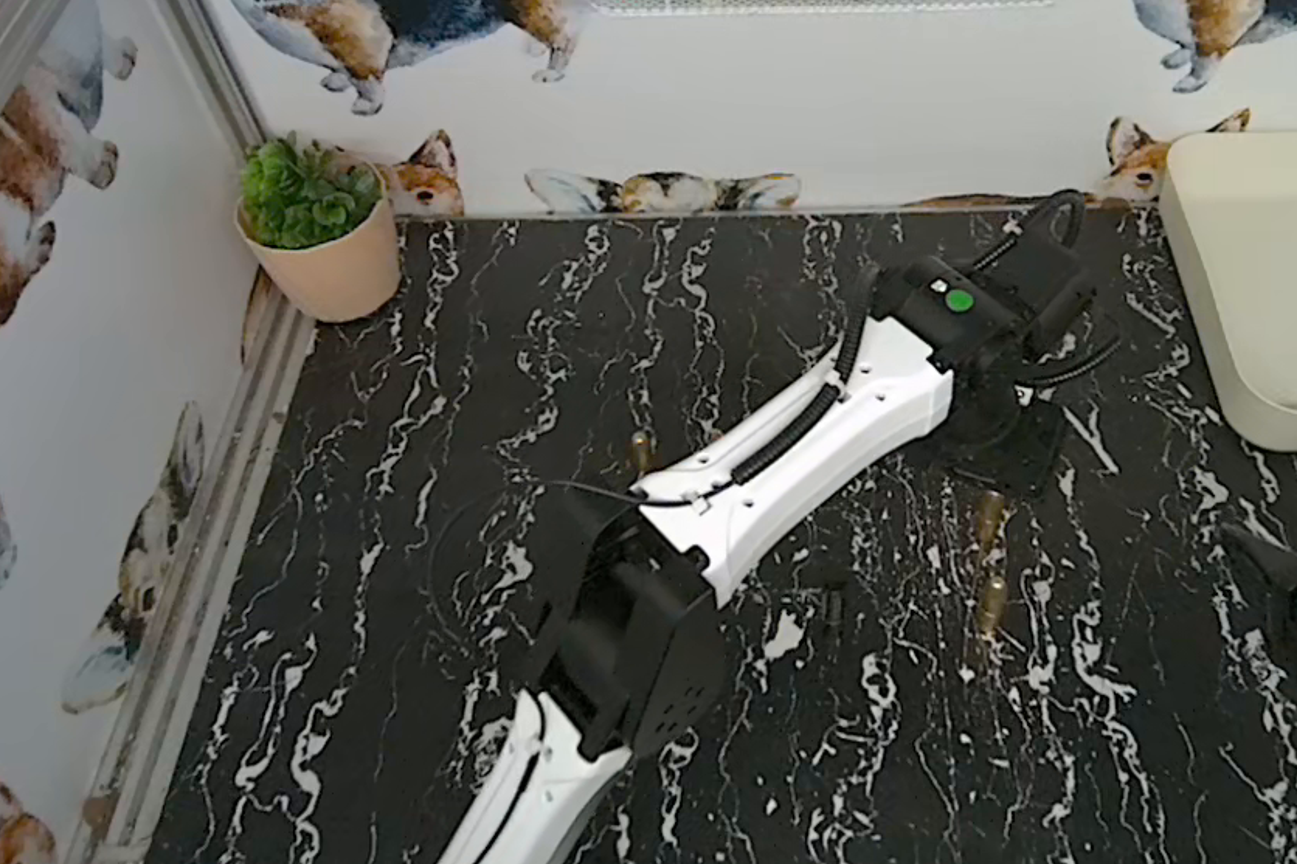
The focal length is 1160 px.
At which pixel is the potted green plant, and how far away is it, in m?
(318, 214), 1.055 m
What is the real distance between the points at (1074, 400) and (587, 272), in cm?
50.6
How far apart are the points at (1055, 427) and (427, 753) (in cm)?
53.2
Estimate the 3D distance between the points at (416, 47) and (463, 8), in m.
0.067
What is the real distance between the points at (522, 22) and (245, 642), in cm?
59.3
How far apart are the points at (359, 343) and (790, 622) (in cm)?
51.8
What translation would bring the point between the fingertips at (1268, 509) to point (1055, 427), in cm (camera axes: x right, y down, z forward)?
-9.6, -3.6, 12.2
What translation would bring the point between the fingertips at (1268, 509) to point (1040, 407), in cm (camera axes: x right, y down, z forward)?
-10.4, -4.9, 13.0
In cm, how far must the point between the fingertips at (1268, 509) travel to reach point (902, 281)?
24.9
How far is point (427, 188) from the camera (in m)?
1.254
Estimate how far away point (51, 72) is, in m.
0.865
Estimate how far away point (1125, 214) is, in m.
1.249
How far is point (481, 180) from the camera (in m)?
1.256
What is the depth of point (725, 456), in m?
0.581
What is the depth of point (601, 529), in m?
0.553
